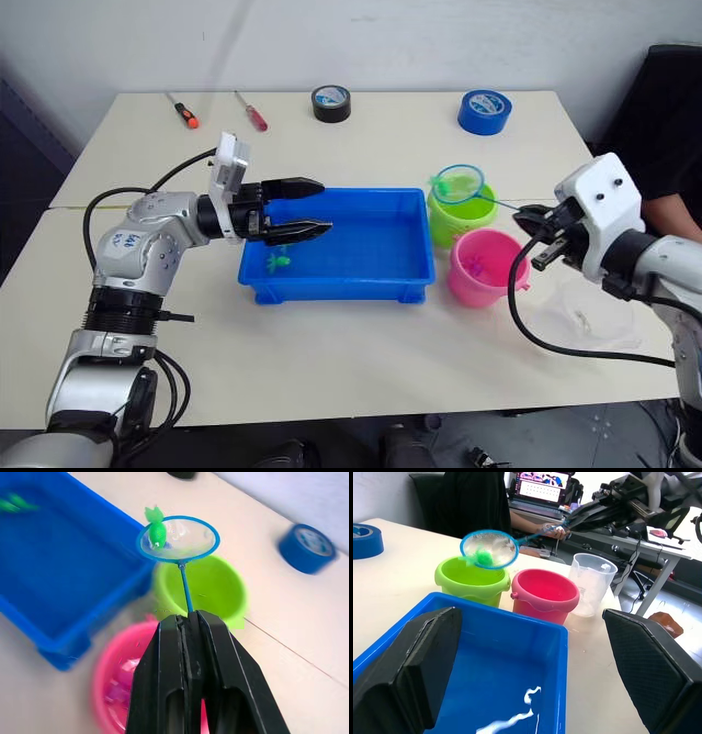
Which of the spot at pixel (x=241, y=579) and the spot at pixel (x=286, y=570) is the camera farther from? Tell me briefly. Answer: That's the spot at pixel (x=286, y=570).
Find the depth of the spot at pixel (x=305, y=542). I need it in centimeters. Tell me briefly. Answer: Its depth is about 45.4 cm.
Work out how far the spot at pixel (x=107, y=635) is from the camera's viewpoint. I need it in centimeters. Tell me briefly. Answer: Estimated at 27.5 cm.
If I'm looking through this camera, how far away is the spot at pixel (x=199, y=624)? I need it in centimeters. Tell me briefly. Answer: 8.1 cm or so.
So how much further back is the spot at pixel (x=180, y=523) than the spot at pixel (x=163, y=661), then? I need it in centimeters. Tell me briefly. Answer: Estimated 14.5 cm.
